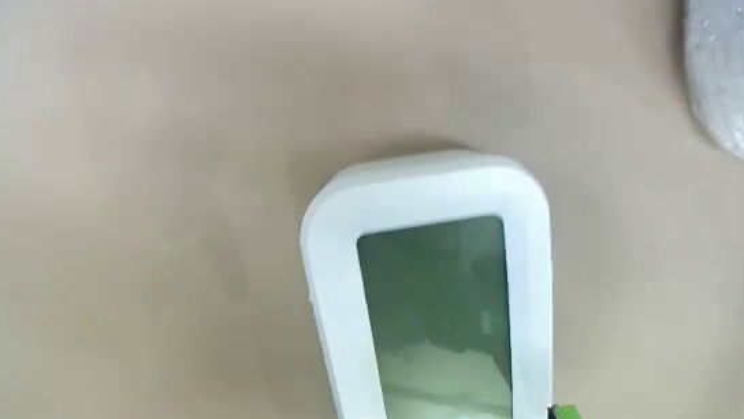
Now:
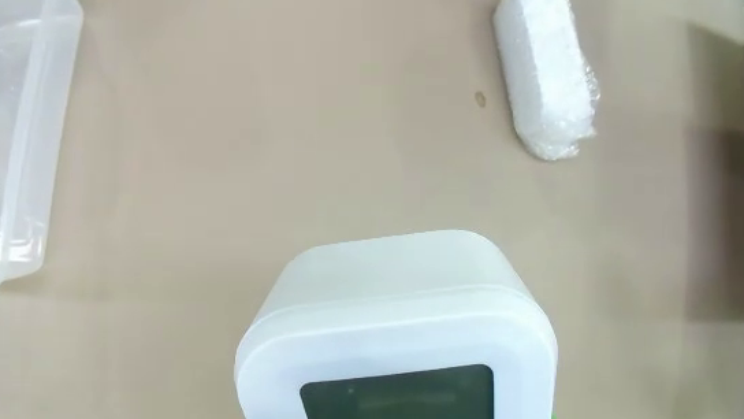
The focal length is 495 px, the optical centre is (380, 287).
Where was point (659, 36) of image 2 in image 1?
out of view
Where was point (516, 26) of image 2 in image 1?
out of view
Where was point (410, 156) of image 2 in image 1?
[419, 43]
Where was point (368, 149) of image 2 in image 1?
[310, 4]
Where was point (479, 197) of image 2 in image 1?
[560, 188]
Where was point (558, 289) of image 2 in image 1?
[639, 400]
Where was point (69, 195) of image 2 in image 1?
out of view
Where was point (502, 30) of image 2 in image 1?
out of view
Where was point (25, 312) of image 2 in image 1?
out of view
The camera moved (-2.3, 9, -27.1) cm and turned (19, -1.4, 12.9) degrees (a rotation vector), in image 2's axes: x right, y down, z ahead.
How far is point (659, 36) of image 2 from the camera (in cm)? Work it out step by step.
In image 1: out of view, so can't triangulate
Depth by eye: about 46.0 cm
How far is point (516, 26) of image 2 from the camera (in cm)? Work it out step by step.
In image 1: out of view, so can't triangulate
Depth by eye: about 38.7 cm
